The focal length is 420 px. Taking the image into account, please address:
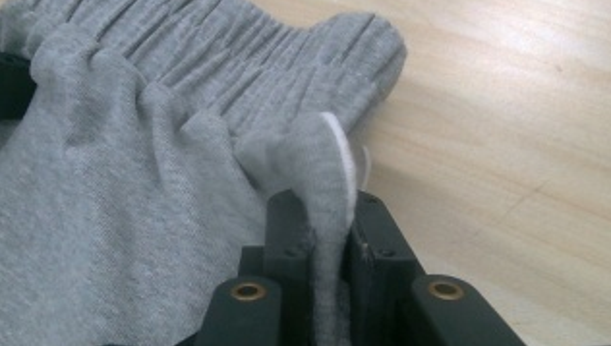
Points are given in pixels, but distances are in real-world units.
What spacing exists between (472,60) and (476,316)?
5.93 inches

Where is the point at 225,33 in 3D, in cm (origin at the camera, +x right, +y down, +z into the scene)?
(-3.2, -5.6, 16.9)

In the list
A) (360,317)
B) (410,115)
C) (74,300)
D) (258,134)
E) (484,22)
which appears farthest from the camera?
(484,22)

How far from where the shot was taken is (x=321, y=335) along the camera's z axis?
0.277ft

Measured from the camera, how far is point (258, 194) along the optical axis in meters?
0.125

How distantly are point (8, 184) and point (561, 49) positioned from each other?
22.5cm

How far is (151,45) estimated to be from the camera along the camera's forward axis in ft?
0.531

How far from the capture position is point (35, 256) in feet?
0.409

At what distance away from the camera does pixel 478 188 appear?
0.503ft

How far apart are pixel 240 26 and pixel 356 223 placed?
0.114 m

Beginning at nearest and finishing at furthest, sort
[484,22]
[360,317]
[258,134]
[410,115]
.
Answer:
[360,317], [258,134], [410,115], [484,22]

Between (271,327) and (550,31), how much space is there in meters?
0.194

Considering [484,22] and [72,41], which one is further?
[484,22]

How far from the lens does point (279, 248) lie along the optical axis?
0.252ft

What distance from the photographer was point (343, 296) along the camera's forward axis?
8.8 cm

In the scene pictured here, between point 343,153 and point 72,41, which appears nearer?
point 343,153

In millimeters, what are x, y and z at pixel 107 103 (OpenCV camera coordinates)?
(-73, -26, 152)

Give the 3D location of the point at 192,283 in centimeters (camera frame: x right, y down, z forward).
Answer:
(-3.0, 2.9, 10.9)

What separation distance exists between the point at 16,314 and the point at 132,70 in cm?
9.0

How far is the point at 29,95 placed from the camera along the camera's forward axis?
145 millimetres

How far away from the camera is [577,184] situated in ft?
0.492

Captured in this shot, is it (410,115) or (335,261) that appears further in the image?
(410,115)

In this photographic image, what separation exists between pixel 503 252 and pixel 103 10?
0.170 meters
